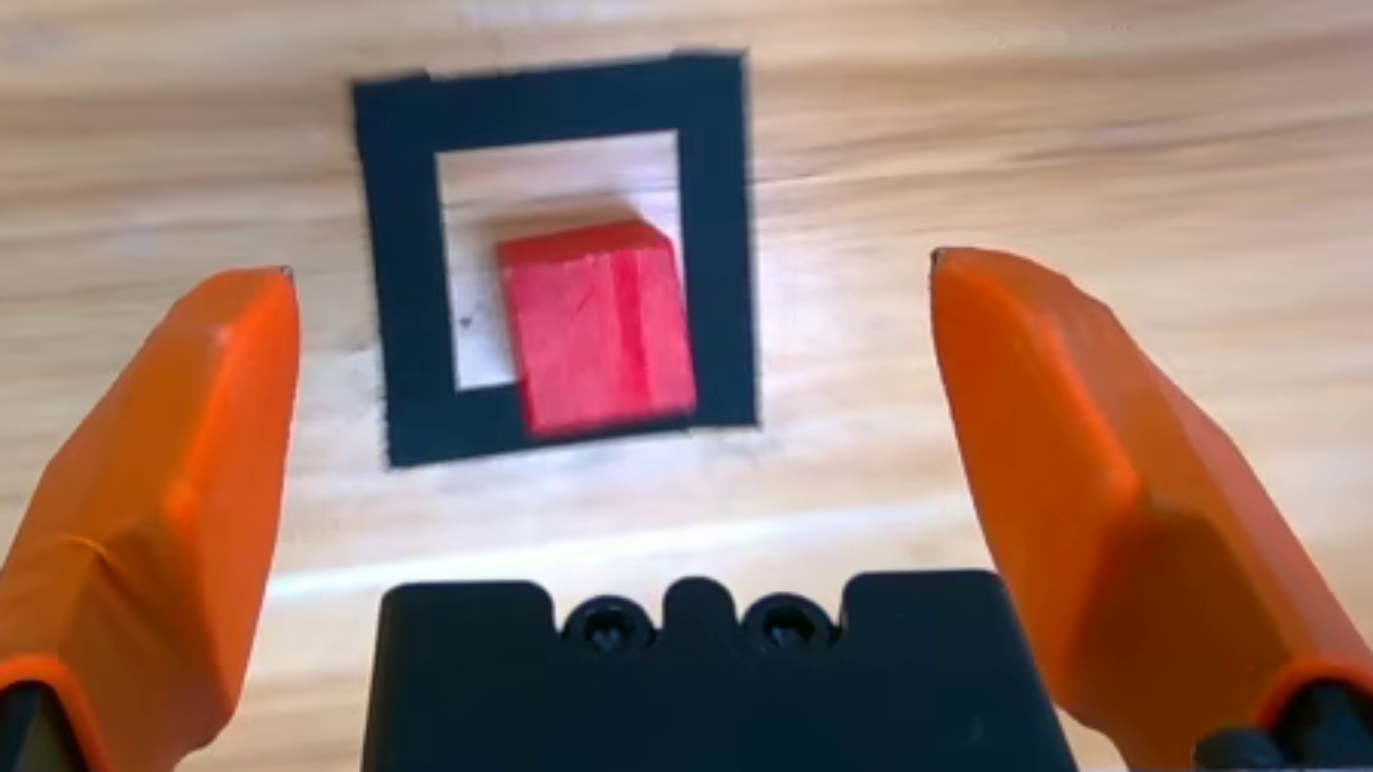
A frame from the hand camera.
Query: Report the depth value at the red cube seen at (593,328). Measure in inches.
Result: 11.2
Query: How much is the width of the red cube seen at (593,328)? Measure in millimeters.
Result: 42
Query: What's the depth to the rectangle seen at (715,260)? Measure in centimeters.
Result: 32.1
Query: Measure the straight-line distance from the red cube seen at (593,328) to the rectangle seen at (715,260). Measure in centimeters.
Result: 5.3
